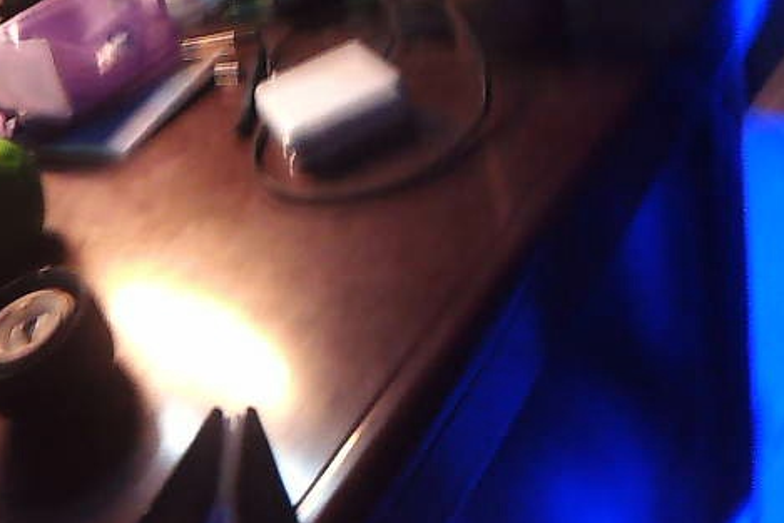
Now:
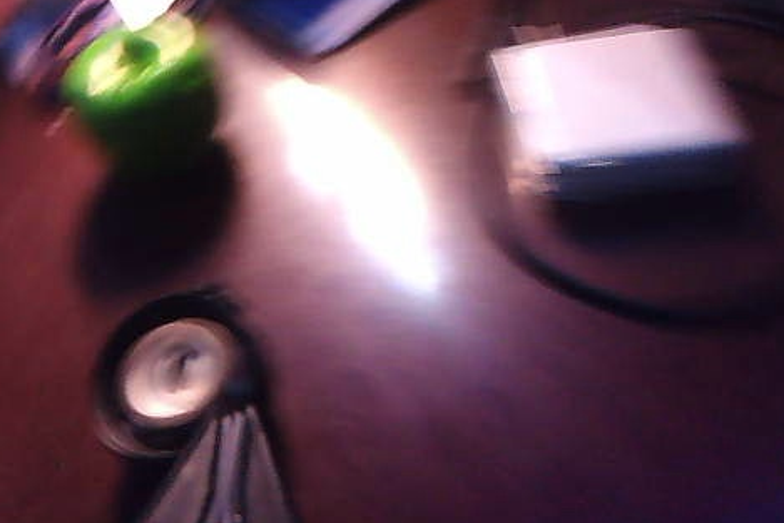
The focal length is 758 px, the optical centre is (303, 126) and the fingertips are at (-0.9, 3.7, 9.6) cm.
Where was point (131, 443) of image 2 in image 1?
out of view
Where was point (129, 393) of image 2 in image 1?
out of view
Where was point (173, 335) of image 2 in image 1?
[20, 306]
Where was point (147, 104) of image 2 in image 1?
out of view
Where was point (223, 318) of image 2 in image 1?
[58, 283]
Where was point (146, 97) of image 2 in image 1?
out of view
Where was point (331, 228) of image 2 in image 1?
[148, 241]
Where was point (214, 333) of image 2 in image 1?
[53, 295]
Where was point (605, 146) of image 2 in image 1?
[320, 115]
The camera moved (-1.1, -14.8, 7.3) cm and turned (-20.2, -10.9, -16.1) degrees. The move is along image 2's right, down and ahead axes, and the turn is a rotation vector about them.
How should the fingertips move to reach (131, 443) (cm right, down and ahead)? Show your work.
Match in image 1: out of view, so can't triangulate
Estimated depth ~ 25.5 cm
Right of the camera = (x - centre x) * depth / focal length = (131 - 303) * 25.5 / 758 = -5.8 cm
Down from the camera = (y - centre y) * depth / focal length = (443 - 126) * 25.5 / 758 = 10.7 cm
Offset = (right, down, depth) - fingertips = (-5.8, 10.7, 25.5) - (-0.9, 3.7, 9.6) = (-4.9, 7.0, 15.9) cm
Would the fingertips close on that exact spot? no
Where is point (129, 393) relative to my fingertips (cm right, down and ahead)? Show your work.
Match in image 1: out of view, so can't triangulate
Estimated depth ~ 26.9 cm
Right of the camera = (x - centre x) * depth / focal length = (129 - 303) * 26.9 / 758 = -6.2 cm
Down from the camera = (y - centre y) * depth / focal length = (393 - 126) * 26.9 / 758 = 9.5 cm
Offset = (right, down, depth) - fingertips = (-6.2, 9.5, 26.9) - (-0.9, 3.7, 9.6) = (-5.3, 5.8, 17.3) cm
Would the fingertips close on that exact spot? no
